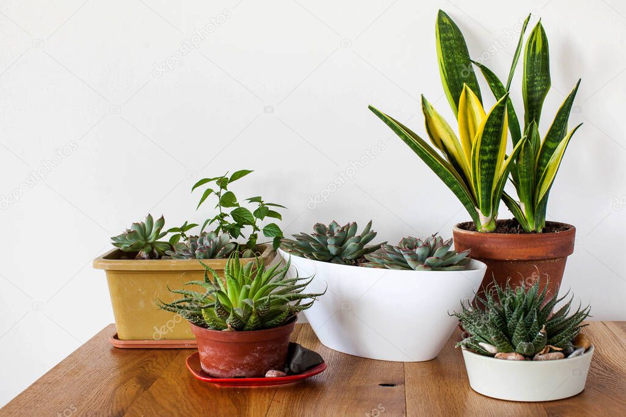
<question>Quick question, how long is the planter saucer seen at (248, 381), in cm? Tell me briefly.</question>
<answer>About 15.7 cm, I think.</answer>
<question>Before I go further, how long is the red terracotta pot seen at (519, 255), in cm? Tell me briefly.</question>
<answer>I'd say 14.7 cm.</answer>
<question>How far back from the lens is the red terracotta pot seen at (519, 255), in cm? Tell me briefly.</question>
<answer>It's 115.0 cm away.</answer>
